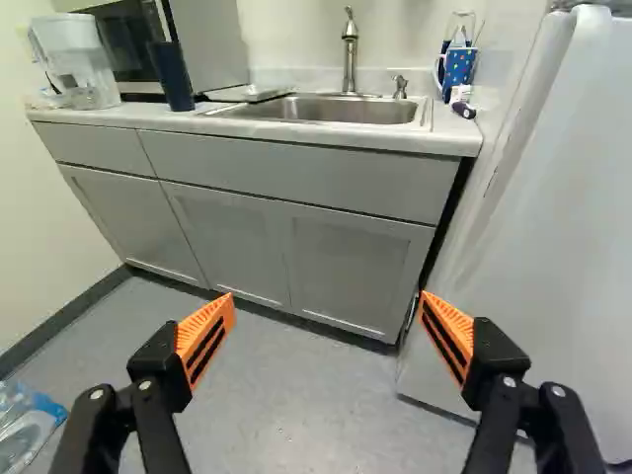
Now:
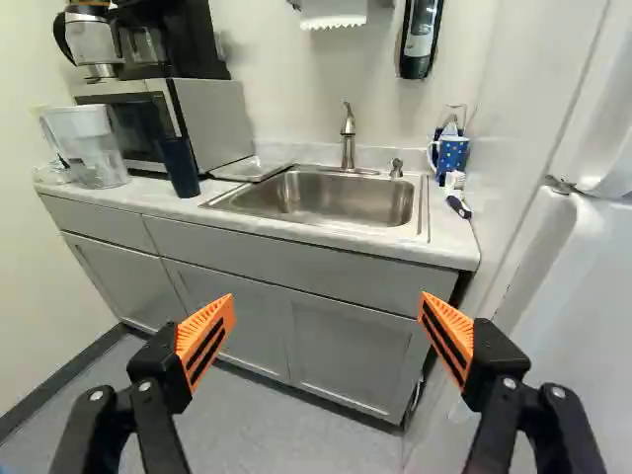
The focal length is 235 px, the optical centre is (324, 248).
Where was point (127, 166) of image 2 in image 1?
[120, 90]
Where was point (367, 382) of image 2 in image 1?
[366, 301]
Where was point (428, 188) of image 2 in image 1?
[432, 104]
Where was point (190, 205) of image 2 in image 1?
[186, 116]
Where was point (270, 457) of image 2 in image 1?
[274, 371]
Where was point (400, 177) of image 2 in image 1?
[404, 98]
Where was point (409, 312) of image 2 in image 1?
[410, 217]
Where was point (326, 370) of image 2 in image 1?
[326, 293]
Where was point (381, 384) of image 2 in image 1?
[379, 301]
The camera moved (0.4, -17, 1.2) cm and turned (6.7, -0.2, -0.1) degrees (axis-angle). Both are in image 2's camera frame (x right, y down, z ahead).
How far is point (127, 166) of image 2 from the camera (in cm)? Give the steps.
In image 1: (120, 90)
Lens distortion: too large to triangulate
Depth ≈ 92.0 cm
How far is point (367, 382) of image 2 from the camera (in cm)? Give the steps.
In image 1: (366, 301)
Lens distortion: small
With the camera's turn undone = (366, 301) rotated by (-6.7, 0.2, 0.1) degrees = (368, 331)
Parallax in y = 331 - 382 = -51 px
Pixels from centre = 331 - 248 = 83 px
Depth = (focal length · move down - pixels from centre · move ahead) / parallax = (235 · (-17) - 83 · 1.2) / (-51) = (-3995 - 99.6) / (-51) = -4094.6 / (-51) = 80.3 cm
